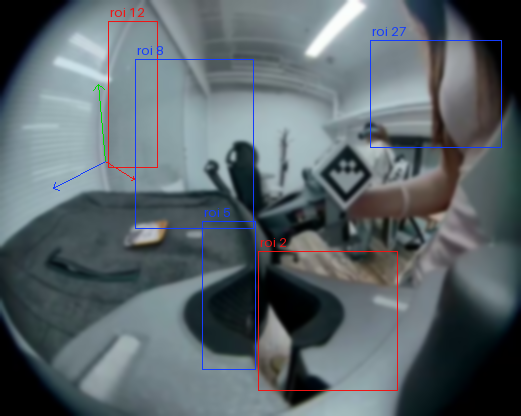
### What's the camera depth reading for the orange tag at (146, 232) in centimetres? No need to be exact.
13

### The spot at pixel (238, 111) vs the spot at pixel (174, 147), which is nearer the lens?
spot at pixel (174, 147)

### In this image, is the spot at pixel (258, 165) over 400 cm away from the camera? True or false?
false

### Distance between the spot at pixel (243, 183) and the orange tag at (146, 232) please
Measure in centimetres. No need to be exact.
74

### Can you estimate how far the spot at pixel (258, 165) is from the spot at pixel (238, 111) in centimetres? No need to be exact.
131

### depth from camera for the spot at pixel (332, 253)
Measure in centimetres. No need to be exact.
145

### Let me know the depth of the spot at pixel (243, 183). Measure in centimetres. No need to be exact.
85

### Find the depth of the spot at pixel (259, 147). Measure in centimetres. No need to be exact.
259

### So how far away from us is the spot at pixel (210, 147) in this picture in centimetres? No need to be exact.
241

